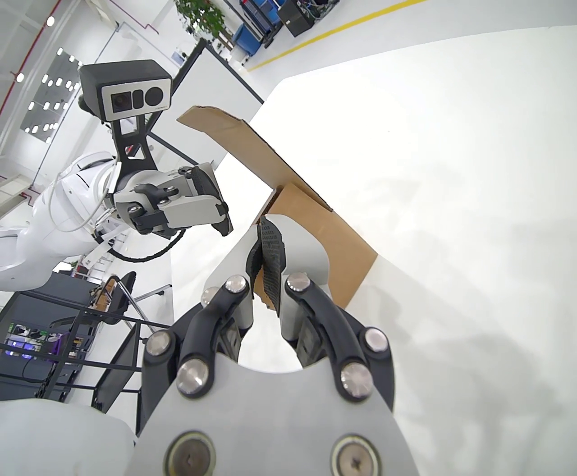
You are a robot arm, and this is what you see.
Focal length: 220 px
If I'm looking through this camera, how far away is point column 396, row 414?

~0.133 meters

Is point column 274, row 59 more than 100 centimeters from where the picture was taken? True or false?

True

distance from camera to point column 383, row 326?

~0.163 meters

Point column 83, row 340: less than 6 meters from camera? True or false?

True

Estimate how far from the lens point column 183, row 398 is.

~0.054 meters

